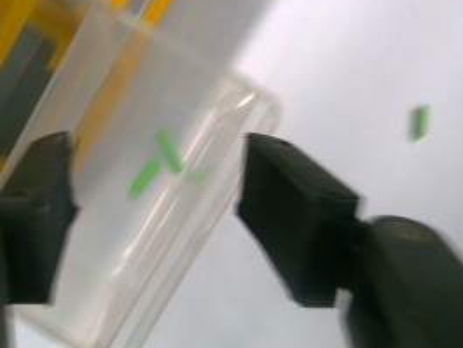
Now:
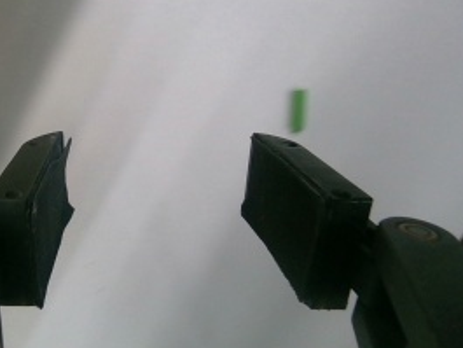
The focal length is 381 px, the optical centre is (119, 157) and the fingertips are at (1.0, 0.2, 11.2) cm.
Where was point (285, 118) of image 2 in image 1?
[409, 127]
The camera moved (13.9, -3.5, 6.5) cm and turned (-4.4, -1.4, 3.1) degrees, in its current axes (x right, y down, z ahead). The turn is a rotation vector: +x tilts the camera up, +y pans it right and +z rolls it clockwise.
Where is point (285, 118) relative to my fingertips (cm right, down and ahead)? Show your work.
Same point in image 1: (409, 127)
Lens distortion: small
Corrected for the turn = (409, 127) rotated by (4.4, 1.4, -3.1) degrees = (424, 80)
Shift in x = 424 - 285 = 139 px
Pixels from centre = 424 - 119 = 305 px
Depth = (focal length * move right - pixels from centre * move ahead) / shift = (381 * 13.9 - 305 * 6.5) / 139 = (5295.9 - 1982.5) / 139 = 3313.4 / 139 = 23.8 cm
Right of the camera = (x - centre x) * depth / focal length = (285 - 119) * 23.8 / 381 = 10.4 cm
Down from the camera = (y - centre y) * depth / focal length = (118 - 157) * 23.8 / 381 = -2.4 cm
Offset = (right, down, depth) - fingertips = (10.4, -2.4, 23.8) - (1.0, 0.2, 11.2) = (9.4, -2.6, 12.6) cm
Would the fingertips close on that exact spot? no
